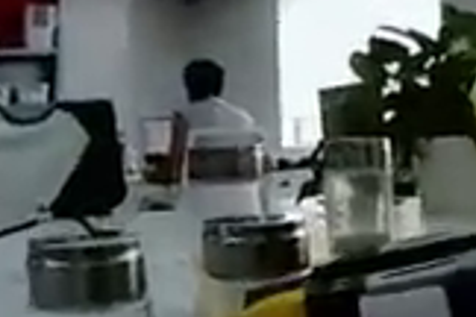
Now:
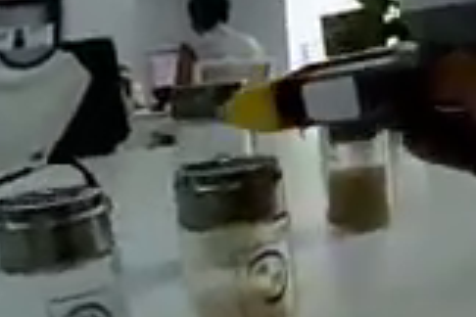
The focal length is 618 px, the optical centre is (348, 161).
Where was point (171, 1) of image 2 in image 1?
[166, 68]
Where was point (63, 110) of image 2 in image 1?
[59, 169]
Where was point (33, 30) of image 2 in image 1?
[28, 89]
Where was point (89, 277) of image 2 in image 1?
out of view
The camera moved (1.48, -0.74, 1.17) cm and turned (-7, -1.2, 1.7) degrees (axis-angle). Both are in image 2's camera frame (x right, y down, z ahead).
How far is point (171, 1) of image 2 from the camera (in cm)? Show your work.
Match in image 1: (166, 68)
Lens distortion: too large to triangulate
Depth ~ 522.8 cm
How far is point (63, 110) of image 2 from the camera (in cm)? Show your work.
Match in image 1: (59, 169)
Lens distortion: too large to triangulate
Depth ~ 119.3 cm
